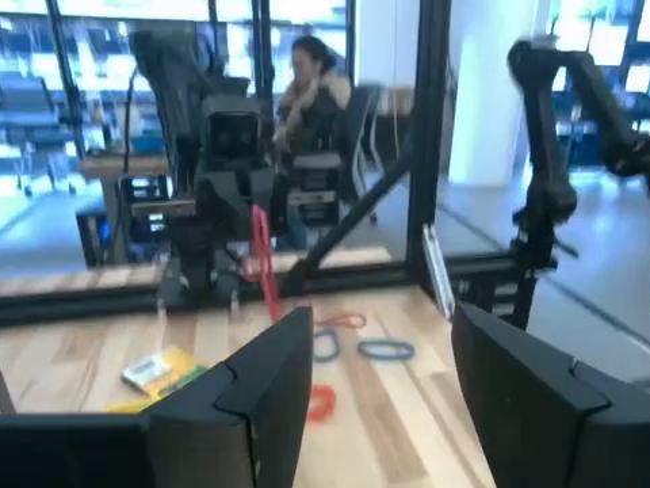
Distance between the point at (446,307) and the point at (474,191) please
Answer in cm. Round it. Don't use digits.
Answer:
Three hundred eighty-nine centimetres
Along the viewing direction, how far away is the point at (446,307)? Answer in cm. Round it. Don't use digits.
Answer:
Sixty-seven centimetres
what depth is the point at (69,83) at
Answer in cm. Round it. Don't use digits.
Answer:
Three hundred seventy-nine centimetres
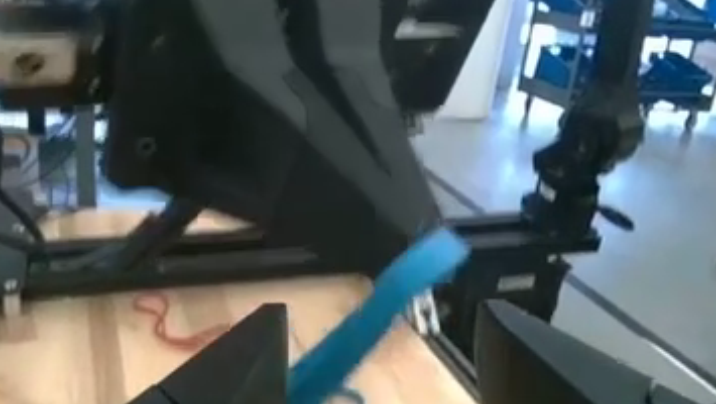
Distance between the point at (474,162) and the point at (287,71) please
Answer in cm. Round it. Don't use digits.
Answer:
Three hundred sixty-four centimetres
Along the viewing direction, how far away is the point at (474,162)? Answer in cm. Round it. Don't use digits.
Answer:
Three hundred seventy-one centimetres
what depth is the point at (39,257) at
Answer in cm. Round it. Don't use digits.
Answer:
Fifty-four centimetres
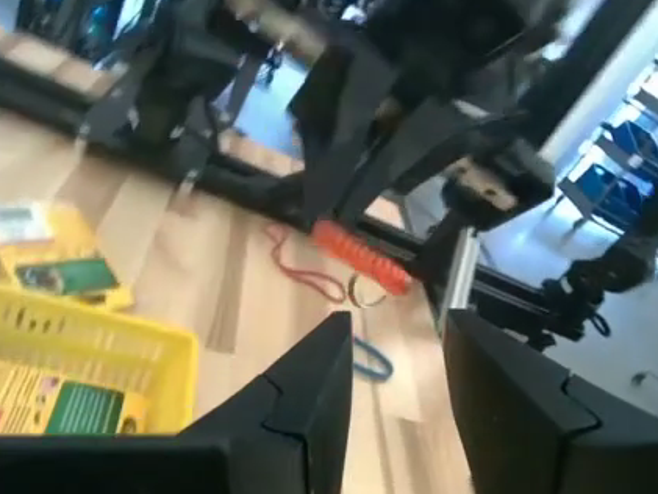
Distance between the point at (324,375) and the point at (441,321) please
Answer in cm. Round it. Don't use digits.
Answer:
Fifty-two centimetres
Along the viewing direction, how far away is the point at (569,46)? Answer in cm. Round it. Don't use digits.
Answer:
Fifty centimetres
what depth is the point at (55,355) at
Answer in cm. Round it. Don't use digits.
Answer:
Thirty-one centimetres
